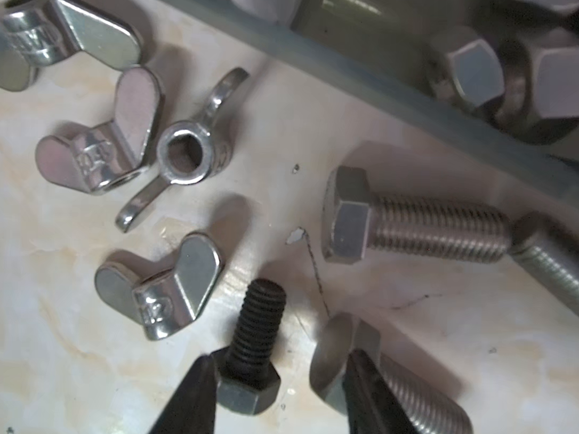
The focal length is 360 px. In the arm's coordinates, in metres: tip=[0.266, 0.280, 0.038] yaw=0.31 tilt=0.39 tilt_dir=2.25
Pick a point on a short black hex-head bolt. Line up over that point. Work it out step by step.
Short black hex-head bolt: at (249, 377)
Going straight down, the gripper lands at: (298, 323)
Offset right in the picture ≈ -0.014 m
Offset up in the picture ≈ -0.010 m
Picture right, in the arm's axes = (cos(yaw), sin(yaw)) = (cos(0.31), sin(0.31)) = (0.952, 0.305)
Picture up, in the arm's axes = (-sin(yaw), cos(yaw)) = (-0.305, 0.952)
Move = offset right * picture right + offset up * picture up = -0.014 * (0.952, 0.305) + (-0.010) * (-0.305, 0.952) = (-0.010, -0.014) m
Goal = tip + move = (0.266, 0.280) + (-0.010, -0.014) = (0.256, 0.266) m
Length of the move = sqrt((-0.010)^2 + (-0.014)^2) = 0.017 m
Already lined up (within 0.02 m)? 0.017 < 0.02, so yes
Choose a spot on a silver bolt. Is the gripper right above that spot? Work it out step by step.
Silver bolt: at (423, 226)
Going straight down, the gripper lands at: (298, 323)
Offset right in the picture ≈ 0.036 m
Offset up in the picture ≈ 0.038 m
Picture right, in the arm's axes = (cos(yaw), sin(yaw)) = (cos(0.31), sin(0.31)) = (0.952, 0.305)
Picture up, in the arm's axes = (-sin(yaw), cos(yaw)) = (-0.305, 0.952)
Move = offset right * picture right + offset up * picture up = 0.036 * (0.952, 0.305) + 0.038 * (-0.305, 0.952) = (0.023, 0.047) m
Goal = tip + move = (0.266, 0.280) + (0.023, 0.047) = (0.289, 0.327) m
Length of the move = sqrt(0.023^2 + 0.047^2) = 0.052 m
Lined up (within 0.02 m)? 0.052 >= 0.02, so no
